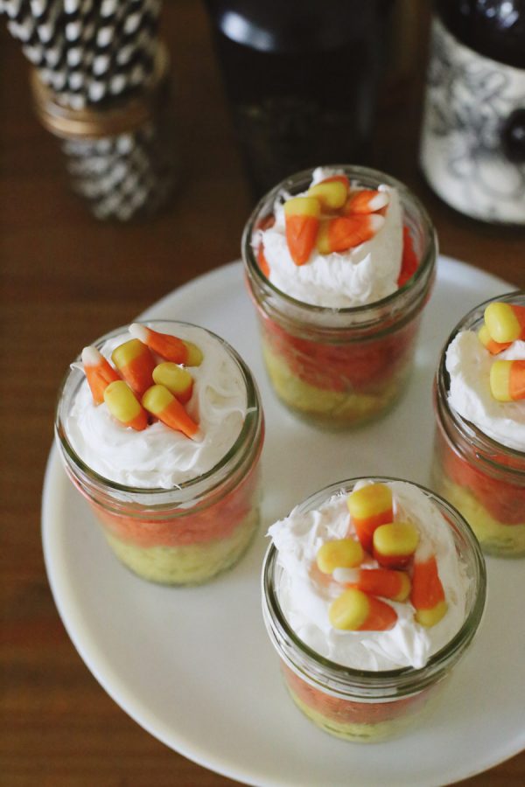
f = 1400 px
<question>More than 70 cm between the camera and the clear glass jar @ (370,690)? Answer yes or no.</question>
<answer>no</answer>
<question>Ranking the candy corn @ (376,581) and the dessert in glass jar @ (339,289) by distance from the camera, which comes out farther?</question>
<answer>The dessert in glass jar is further away.</answer>
<question>Report the point-to-point distance between the whipped cream swirl @ (319,596) and the spot at pixel (326,82).</question>
<answer>My estimate is 23.6 cm.</answer>
<question>How far is the whipped cream swirl @ (319,596) from where the picture was taken?</question>
<answer>I'd say 43.4 cm.</answer>
